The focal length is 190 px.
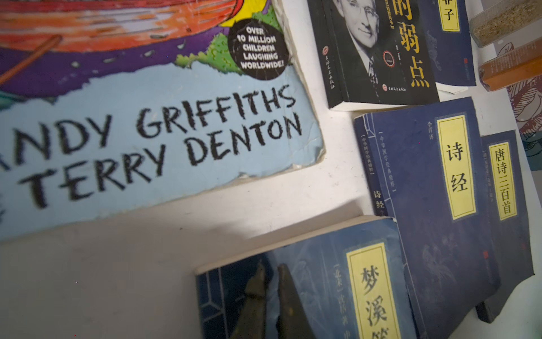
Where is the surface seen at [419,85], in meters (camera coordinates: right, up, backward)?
(0.156, 0.080, -0.197)

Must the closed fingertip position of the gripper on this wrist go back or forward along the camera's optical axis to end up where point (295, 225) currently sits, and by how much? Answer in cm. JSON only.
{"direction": "forward", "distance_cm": 2.8}

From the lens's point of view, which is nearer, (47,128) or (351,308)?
(47,128)

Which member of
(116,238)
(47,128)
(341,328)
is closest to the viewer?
(47,128)

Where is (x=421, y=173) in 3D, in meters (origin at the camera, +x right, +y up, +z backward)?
(0.138, -0.006, -0.172)

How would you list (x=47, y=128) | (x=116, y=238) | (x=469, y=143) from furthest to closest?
(x=469, y=143) > (x=116, y=238) > (x=47, y=128)

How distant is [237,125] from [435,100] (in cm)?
23.2

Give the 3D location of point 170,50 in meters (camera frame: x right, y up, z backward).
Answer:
(-0.042, 0.046, -0.080)

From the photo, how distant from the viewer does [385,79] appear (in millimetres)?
175

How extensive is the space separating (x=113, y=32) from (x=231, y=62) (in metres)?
0.046

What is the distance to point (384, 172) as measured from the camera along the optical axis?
157 mm

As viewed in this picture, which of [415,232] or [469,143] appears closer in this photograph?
[415,232]

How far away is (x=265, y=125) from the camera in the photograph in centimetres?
9.0

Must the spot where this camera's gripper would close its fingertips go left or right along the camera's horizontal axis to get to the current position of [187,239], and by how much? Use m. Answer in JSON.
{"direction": "left", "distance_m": 0.041}

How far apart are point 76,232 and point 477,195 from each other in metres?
0.309

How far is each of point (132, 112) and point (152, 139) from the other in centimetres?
1.2

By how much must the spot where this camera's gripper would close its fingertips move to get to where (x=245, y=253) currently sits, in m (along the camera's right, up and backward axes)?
(-0.013, 0.007, -0.006)

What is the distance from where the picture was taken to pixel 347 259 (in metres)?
0.111

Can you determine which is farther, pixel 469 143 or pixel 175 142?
pixel 469 143

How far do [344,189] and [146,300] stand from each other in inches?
5.36

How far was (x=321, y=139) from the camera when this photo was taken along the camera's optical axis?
0.095 m

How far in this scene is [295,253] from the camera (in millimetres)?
101

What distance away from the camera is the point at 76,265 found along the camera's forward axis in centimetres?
7.5

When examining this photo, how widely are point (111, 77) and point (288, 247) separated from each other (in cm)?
10.4

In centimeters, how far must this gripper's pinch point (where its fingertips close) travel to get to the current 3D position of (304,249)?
2.3

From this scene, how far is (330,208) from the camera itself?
0.139m

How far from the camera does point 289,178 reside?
0.127 m
